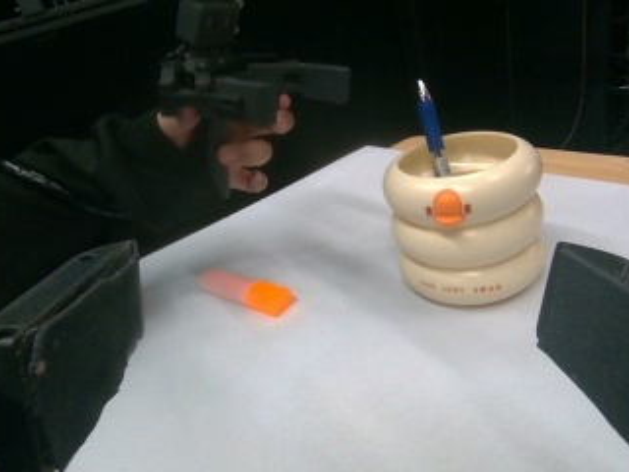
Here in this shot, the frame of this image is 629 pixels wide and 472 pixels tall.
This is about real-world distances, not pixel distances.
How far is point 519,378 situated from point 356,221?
0.822 feet

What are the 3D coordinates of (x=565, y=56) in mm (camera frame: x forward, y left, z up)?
(1312, -754, 542)

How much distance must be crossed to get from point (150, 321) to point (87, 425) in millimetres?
359

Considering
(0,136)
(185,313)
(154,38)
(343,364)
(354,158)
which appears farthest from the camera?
(154,38)

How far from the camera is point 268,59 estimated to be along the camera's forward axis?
33.7cm

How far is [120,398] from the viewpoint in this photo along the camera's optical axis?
319 millimetres

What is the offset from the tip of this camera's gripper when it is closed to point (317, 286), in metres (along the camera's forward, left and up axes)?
(0.265, 0.002, -0.038)

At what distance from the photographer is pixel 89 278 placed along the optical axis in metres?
0.072

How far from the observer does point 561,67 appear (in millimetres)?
1336

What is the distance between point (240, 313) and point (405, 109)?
1.391m

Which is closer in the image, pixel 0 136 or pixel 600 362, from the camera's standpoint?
pixel 600 362

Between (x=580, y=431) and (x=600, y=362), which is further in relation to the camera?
(x=580, y=431)

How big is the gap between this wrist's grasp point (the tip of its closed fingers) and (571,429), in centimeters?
18.1

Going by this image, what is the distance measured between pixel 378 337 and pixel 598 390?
234mm

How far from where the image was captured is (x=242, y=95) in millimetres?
240

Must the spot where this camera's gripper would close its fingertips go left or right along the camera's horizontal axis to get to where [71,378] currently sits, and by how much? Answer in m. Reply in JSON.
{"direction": "left", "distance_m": 0.041}

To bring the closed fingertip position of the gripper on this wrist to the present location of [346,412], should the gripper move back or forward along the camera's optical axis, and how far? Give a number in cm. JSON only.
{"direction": "forward", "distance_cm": 14.4}

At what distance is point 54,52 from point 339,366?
1007 mm

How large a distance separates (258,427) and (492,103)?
1514mm

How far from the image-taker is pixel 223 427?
27.0cm

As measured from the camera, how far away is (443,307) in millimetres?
313

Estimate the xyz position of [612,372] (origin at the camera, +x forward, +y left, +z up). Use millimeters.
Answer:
(72, -49, -22)

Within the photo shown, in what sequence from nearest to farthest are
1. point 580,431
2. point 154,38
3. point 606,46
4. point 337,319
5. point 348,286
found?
point 580,431
point 337,319
point 348,286
point 154,38
point 606,46

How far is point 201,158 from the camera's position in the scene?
341 millimetres

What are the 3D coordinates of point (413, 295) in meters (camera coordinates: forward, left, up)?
(0.333, -0.076, -0.046)

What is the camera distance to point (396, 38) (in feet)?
4.838

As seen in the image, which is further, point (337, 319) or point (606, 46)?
point (606, 46)
